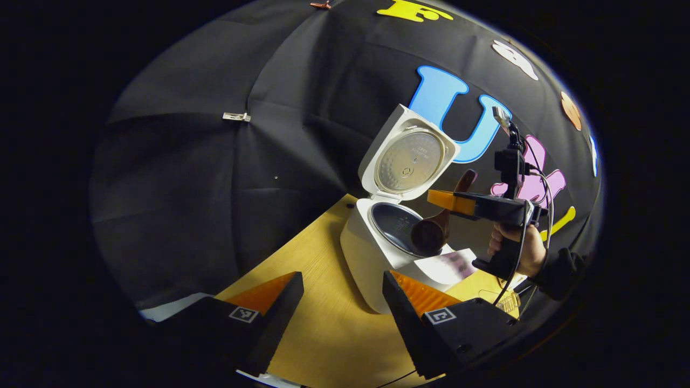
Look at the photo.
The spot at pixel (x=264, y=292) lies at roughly 99 mm from the camera.
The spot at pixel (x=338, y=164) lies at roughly 652 mm from the camera.
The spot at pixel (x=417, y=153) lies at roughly 374 mm from the camera.
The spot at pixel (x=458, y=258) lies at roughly 249 mm from the camera.
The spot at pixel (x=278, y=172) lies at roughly 624 mm from the camera.
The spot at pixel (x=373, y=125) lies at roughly 493 mm from the camera.
